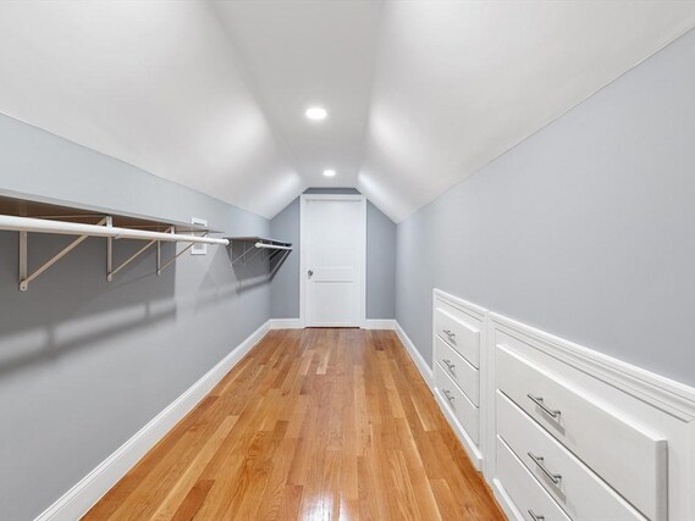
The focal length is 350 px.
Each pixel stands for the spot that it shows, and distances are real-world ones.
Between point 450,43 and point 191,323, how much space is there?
7.87 ft

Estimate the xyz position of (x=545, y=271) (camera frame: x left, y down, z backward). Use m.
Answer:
(-0.73, 0.04, -1.28)

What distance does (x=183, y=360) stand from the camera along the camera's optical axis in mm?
2489

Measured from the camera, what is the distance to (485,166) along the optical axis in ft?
6.07

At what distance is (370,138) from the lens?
3101mm

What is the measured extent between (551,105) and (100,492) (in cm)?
247

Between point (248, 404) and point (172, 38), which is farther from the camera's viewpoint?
point (248, 404)

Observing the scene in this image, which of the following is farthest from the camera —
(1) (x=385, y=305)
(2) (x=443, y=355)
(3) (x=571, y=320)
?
(1) (x=385, y=305)

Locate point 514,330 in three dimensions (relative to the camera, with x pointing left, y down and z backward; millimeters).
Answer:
(-706, 293, -1467)

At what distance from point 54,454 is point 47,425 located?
0.13m

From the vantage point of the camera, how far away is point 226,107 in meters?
2.17

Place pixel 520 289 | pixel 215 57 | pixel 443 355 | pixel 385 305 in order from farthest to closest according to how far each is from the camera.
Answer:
pixel 385 305 > pixel 443 355 > pixel 215 57 > pixel 520 289

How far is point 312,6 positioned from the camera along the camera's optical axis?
1.55 metres

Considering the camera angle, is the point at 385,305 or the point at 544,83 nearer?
the point at 544,83

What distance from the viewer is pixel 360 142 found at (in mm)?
3335

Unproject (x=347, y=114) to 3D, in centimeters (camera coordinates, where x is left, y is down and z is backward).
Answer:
(0, -113, -269)

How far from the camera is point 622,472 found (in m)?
0.87

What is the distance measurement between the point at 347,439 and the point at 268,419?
2.02 ft

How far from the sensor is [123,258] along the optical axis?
1833 mm

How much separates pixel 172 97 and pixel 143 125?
197 millimetres

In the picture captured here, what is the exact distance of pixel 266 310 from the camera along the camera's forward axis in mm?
5136

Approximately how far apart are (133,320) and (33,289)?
2.15 ft
